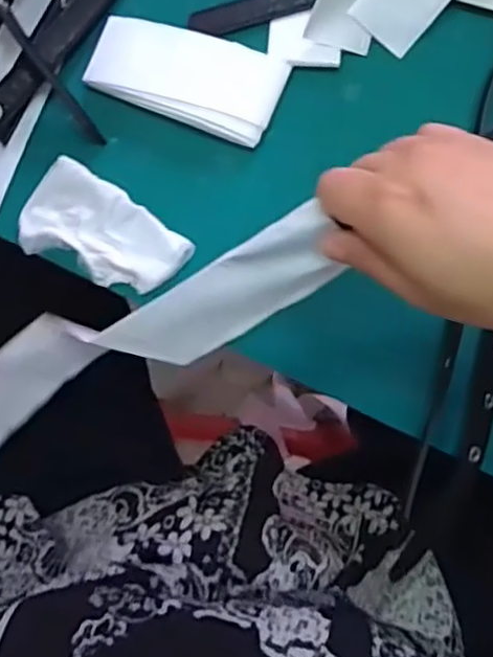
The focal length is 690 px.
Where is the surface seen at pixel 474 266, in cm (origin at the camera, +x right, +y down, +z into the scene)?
(8.0, -2.3, 24.1)

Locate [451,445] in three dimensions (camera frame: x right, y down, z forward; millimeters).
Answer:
(119, 63, 417)

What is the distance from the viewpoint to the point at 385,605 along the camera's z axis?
51.1 centimetres

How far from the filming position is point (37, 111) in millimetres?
416

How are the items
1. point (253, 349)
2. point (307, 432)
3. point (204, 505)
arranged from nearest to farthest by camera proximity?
point (253, 349) < point (204, 505) < point (307, 432)

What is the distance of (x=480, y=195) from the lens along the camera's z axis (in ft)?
0.78

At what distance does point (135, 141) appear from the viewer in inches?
16.68

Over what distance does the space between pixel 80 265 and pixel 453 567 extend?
335 millimetres

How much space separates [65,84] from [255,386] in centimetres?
78.2

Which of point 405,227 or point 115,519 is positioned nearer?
point 405,227

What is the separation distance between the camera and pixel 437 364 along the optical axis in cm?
40.2

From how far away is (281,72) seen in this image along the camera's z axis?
40.9 cm

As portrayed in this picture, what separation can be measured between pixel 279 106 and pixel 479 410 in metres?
0.21

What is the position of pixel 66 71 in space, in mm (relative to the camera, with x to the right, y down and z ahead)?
(-113, -161, 412)

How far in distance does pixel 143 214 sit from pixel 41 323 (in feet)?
0.29

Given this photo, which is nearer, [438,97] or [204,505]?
[438,97]

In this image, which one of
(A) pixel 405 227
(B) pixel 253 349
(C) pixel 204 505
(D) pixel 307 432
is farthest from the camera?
(D) pixel 307 432

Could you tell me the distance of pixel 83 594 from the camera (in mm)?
288

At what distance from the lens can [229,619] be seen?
0.28 m

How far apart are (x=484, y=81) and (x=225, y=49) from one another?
164mm

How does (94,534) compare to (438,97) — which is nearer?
(438,97)

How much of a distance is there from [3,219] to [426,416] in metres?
0.28

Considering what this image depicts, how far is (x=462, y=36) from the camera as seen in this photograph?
1.339 ft
